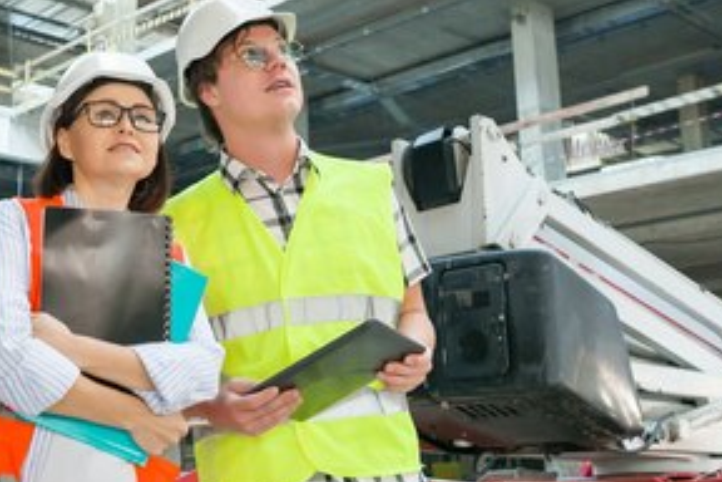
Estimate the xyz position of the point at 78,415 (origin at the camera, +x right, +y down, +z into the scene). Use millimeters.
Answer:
(-429, 265, 1605)

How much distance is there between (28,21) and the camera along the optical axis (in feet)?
79.6

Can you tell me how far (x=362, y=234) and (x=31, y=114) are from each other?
786 inches

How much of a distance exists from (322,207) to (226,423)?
1.50 ft

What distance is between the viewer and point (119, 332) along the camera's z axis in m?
1.69

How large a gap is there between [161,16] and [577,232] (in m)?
18.3

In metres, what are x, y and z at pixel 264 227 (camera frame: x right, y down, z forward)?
(-0.18, -0.03, 2.02)

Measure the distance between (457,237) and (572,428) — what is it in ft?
2.78

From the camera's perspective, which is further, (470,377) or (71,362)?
(470,377)

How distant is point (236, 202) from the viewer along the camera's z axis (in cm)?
206

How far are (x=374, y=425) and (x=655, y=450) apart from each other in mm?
3209

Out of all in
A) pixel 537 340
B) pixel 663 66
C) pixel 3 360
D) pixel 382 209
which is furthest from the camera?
pixel 663 66

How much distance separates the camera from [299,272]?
1.96 metres

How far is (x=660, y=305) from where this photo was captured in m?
5.15

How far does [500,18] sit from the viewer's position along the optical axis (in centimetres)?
1802

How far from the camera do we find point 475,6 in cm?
1754

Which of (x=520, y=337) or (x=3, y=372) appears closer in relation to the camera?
(x=3, y=372)

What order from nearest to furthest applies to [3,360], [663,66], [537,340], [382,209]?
[3,360], [382,209], [537,340], [663,66]

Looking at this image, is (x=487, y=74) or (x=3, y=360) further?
(x=487, y=74)

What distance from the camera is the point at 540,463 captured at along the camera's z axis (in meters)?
7.09

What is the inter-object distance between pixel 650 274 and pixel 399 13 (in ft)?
43.7

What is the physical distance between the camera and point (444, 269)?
386 centimetres

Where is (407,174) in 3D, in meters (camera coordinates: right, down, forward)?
(0.18, -0.27, 4.41)
